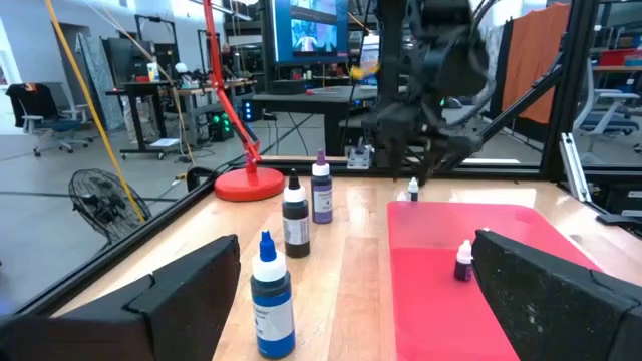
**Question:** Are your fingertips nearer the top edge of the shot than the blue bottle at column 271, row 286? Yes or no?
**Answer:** Yes

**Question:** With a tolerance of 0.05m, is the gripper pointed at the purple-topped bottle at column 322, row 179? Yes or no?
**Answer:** No

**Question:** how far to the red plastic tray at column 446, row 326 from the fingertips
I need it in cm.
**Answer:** 27.4cm

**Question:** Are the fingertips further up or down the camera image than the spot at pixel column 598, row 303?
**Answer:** Up

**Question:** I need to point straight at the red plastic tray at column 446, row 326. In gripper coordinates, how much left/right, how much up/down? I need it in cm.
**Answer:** 11.3cm to the right / 19.1cm down

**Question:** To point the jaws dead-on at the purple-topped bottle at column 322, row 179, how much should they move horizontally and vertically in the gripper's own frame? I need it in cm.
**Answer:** 1.4cm to the left / 11.5cm down

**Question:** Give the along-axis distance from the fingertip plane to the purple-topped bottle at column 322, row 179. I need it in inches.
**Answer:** 15.4in

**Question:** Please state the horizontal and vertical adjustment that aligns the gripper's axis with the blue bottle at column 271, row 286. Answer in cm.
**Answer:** 5.4cm to the left / 11.5cm down

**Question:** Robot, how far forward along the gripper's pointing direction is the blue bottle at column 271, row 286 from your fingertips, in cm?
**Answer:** 12.5cm

